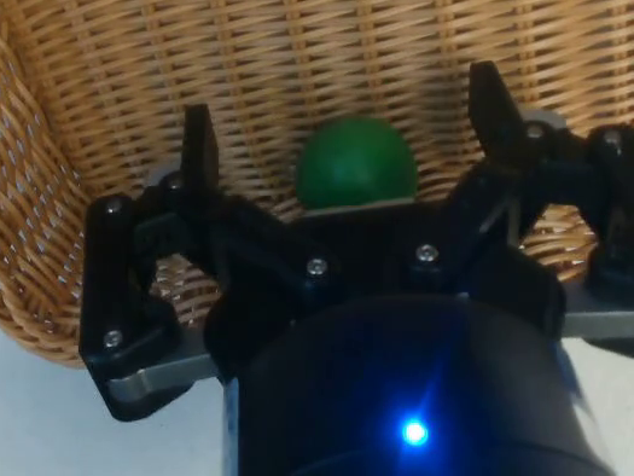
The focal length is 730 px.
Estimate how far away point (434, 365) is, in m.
0.111
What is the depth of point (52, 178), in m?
0.297
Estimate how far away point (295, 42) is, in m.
0.268
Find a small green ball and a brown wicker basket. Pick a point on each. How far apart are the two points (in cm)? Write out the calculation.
Small green ball: at (356, 162), depth ~ 26.0 cm
Brown wicker basket: at (45, 34), depth ~ 27.7 cm
Offset in the image plane ~ 12.5 cm
Depth offset = 27.7 - 26.0 = 1.7 cm
Distance = sqrt(offset in the image plane**2 + depth offset**2) = sqrt(12.5**2 + 1.7**2) = 12.6 cm
